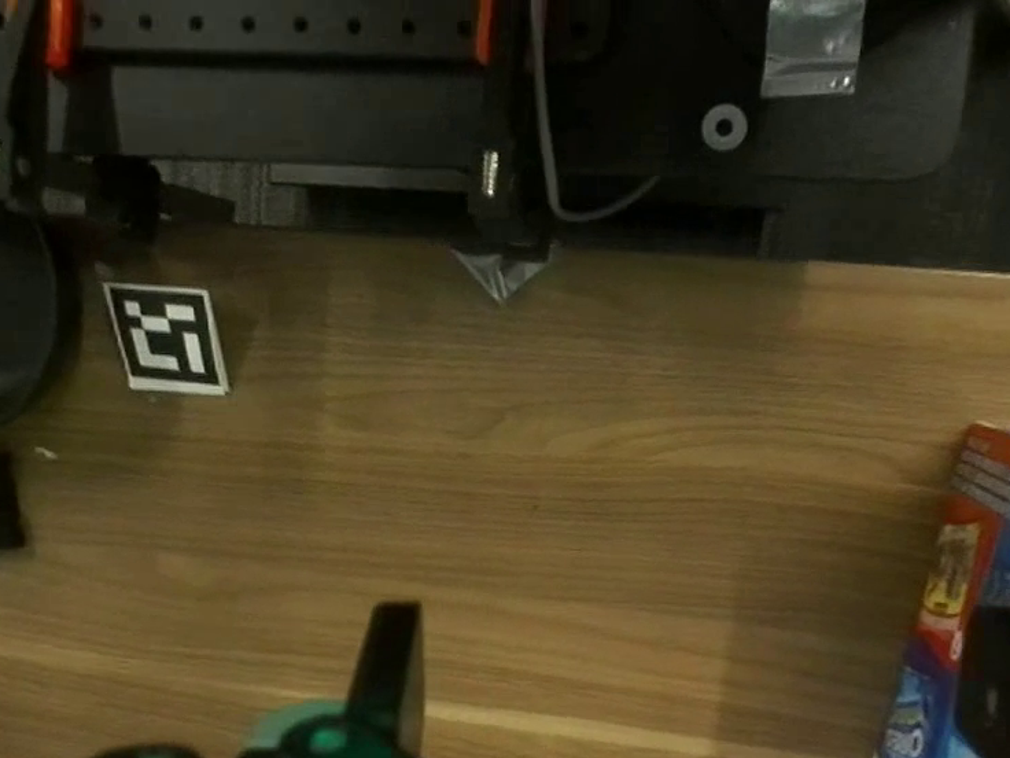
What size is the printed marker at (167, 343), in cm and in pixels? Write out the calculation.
Physical size ≈ 6.7 cm
Endpoints: (155, 285), (177, 391)
Apparent size = sqrt((177 - 155)^2 + (391 - 285)^2) = 108 px
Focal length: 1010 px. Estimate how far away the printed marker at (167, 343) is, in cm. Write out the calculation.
Depth = focal length * physical size / apparent size = 1010 * 6.7 / 108 = 62.7 cm
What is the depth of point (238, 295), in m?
0.611
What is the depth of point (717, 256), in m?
0.558
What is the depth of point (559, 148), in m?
0.458
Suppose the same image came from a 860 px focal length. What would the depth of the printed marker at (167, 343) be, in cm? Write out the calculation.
Depth = focal length * physical size / apparent size = 860 * 6.7 / 108 = 53.4 cm
